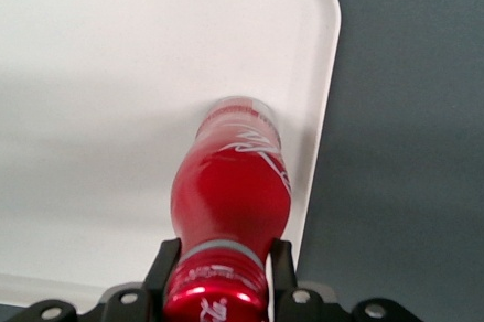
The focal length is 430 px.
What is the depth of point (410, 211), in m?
0.312
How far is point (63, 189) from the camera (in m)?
0.306
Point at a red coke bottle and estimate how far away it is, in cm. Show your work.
Pixel: (228, 183)
Edges: (174, 227), (277, 238)
Size in the image = √((277 − 174)² + (238 − 227)²) = 104 px
True size ≈ 3.8 cm
Distance = focal length × true size / size in the image = 430 × 3.8 / 104 = 15.7 cm
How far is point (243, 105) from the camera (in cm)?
26.8
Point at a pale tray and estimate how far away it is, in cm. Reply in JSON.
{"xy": [56, 74], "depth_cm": 28.6}
